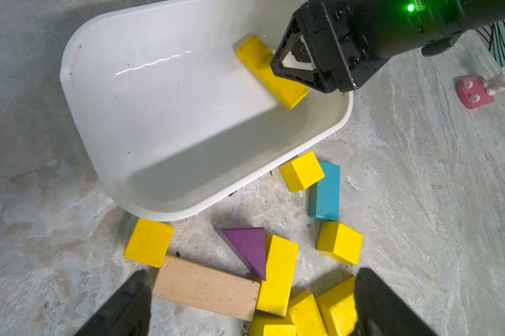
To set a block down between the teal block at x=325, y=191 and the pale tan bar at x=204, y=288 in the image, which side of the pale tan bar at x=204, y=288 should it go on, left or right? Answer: right
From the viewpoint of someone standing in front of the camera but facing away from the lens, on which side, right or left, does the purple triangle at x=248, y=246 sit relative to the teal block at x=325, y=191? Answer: left
